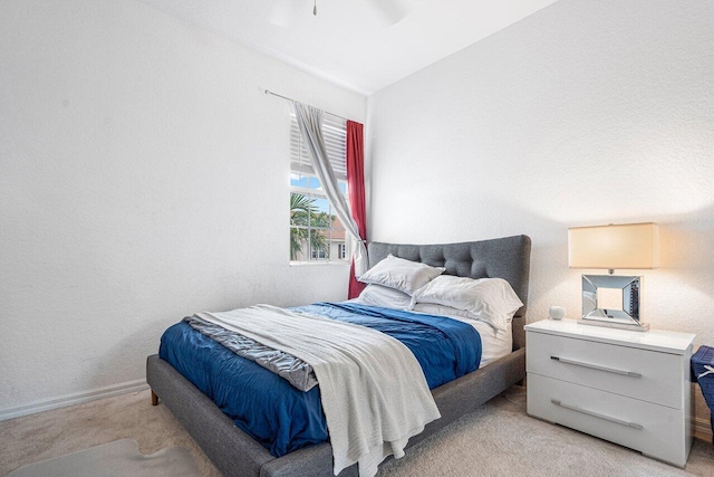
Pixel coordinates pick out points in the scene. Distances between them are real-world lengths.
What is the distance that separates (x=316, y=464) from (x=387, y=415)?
1.15ft

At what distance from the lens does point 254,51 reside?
3.40m

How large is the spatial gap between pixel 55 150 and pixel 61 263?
0.77 meters

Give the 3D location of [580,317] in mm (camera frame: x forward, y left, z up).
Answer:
(2502, -1572, -557)

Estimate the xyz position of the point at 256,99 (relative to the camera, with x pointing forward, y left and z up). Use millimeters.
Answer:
(3416, 969, 1328)

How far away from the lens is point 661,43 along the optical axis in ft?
7.36

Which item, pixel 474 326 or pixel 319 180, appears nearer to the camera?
pixel 474 326

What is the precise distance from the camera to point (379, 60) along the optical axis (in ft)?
11.7

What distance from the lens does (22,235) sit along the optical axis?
2.32 meters

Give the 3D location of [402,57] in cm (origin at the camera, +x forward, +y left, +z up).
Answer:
(350, -44, 178)

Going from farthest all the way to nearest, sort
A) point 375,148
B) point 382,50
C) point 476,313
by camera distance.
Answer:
point 375,148
point 382,50
point 476,313

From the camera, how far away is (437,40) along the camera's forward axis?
322 cm

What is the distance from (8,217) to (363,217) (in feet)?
9.74

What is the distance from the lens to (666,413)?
1.73 meters

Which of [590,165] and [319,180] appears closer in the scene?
[590,165]

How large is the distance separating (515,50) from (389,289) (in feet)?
7.46

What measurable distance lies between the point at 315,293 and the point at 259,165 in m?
1.42

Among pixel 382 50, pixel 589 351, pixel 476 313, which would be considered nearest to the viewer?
pixel 589 351

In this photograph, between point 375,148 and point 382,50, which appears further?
point 375,148

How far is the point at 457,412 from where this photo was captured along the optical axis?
197cm

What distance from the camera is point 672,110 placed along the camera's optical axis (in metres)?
2.19

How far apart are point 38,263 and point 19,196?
450 millimetres

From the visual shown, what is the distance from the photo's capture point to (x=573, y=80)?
2629mm
